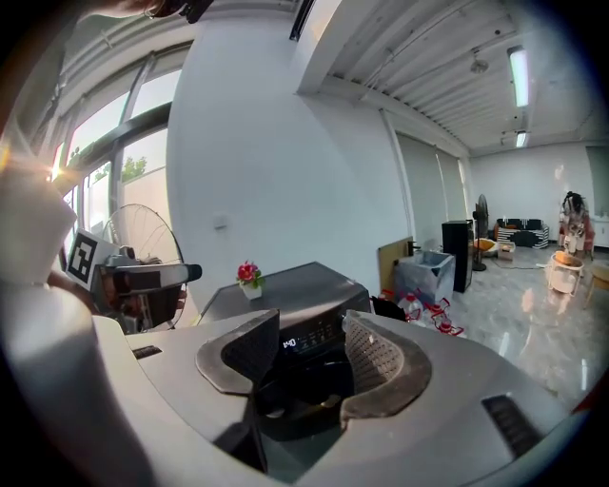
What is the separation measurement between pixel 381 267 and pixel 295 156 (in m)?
1.39

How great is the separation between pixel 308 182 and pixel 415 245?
1.48 meters

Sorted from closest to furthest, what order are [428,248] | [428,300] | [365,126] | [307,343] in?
[307,343]
[428,300]
[365,126]
[428,248]

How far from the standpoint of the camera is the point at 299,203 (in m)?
1.14

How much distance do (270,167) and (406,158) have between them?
214.3cm

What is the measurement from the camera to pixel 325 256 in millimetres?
1247

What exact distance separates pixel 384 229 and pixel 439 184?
88.96 inches

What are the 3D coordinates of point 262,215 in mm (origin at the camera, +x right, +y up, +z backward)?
(-370, 202, -1040)

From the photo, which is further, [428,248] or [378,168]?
[428,248]

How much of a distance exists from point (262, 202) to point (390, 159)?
160.4 cm

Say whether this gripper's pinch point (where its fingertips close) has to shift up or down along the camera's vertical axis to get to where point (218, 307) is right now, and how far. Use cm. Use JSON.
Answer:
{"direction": "down", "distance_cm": 21.3}

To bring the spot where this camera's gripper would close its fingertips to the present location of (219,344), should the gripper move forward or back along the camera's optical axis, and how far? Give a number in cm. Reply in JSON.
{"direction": "back", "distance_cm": 4.7}

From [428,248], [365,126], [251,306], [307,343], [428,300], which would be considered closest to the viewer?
[307,343]

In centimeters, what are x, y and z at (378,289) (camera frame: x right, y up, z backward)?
(76.7, -54.4, -151.0)

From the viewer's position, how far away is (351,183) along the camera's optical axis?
1300 millimetres

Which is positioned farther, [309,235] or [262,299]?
[309,235]

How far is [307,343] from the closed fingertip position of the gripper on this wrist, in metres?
0.34

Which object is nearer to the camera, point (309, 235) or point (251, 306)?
point (251, 306)

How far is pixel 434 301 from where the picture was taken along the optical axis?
3.443 ft

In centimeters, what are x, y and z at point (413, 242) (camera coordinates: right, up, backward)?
(126.2, 0.0, -155.4)

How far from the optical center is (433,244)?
221.9 cm

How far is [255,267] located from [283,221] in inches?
24.70

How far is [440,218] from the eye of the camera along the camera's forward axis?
228.5 cm

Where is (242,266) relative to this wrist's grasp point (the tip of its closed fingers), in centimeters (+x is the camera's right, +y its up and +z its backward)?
(-24.9, -3.9, -39.1)

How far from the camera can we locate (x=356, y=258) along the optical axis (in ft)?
4.48

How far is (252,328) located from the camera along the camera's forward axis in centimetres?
7.9

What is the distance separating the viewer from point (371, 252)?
143.3 cm
